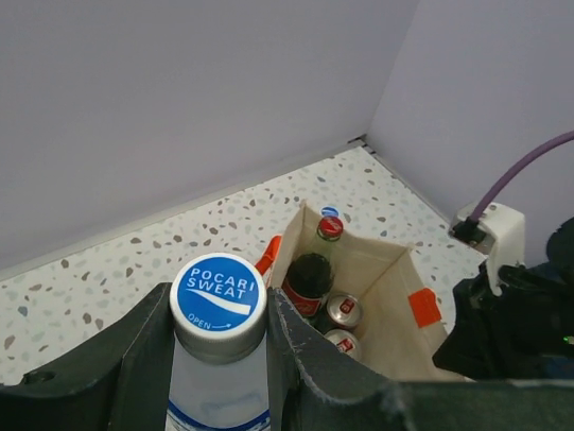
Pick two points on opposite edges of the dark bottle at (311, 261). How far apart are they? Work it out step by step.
Physical size ≈ 4.8 cm
Edges: (300, 255), (333, 274)
Size in the image = sqrt((333 - 300)^2 + (274 - 255)^2) = 38 px
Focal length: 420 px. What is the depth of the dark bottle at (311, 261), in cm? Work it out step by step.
Depth = focal length * physical size / size in the image = 420 * 4.8 / 38 = 53.1 cm
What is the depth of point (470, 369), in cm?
39.0
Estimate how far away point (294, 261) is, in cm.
53.6
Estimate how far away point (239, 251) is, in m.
0.781
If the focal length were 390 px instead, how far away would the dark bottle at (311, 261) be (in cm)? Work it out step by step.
Depth = focal length * physical size / size in the image = 390 * 4.8 / 38 = 49.3 cm
